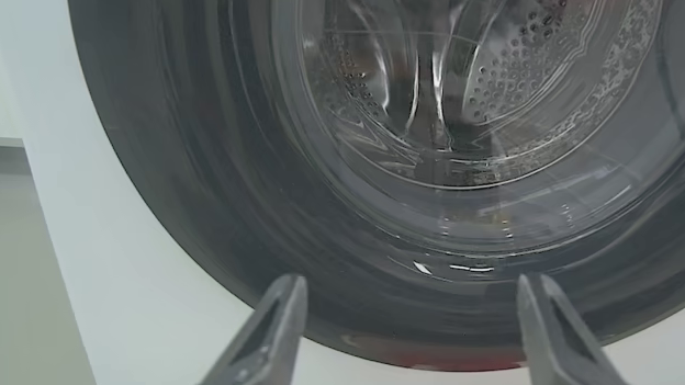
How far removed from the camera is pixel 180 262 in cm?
42.5

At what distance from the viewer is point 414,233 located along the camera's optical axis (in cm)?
41.5

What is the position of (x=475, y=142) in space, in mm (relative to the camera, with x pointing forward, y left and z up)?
(423, -106, 40)

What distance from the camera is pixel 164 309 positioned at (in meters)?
0.448

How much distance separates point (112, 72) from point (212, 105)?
57 mm

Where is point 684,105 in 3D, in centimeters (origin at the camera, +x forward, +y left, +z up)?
(37.9, -25.3, 6.6)

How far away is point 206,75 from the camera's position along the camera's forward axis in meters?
0.348

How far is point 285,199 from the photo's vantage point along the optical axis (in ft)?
1.277

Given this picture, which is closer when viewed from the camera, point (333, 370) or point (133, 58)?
point (133, 58)

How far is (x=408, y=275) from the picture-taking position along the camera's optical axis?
41.0 cm

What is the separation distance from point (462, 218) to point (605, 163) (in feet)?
0.409

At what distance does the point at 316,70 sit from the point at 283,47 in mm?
28

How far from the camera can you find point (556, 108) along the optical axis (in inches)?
16.28

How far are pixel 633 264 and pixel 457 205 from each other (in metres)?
0.150

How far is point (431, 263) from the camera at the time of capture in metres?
0.412

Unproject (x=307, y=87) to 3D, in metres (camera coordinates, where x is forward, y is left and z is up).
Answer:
(0.379, 0.022, 0.070)

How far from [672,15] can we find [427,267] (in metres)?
0.249

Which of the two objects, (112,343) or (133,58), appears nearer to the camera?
(133,58)

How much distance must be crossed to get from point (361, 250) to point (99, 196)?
7.39 inches

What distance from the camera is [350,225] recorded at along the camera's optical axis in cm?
40.5
